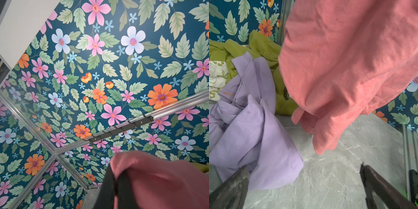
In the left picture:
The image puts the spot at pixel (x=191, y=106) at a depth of 426mm.
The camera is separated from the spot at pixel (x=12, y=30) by 690mm.
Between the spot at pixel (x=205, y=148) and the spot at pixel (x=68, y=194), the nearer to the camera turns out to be the spot at pixel (x=205, y=148).
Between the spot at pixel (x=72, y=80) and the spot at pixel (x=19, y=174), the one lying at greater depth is the spot at pixel (x=19, y=174).
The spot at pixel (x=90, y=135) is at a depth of 732mm.
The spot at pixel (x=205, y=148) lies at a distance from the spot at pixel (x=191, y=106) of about 250mm.
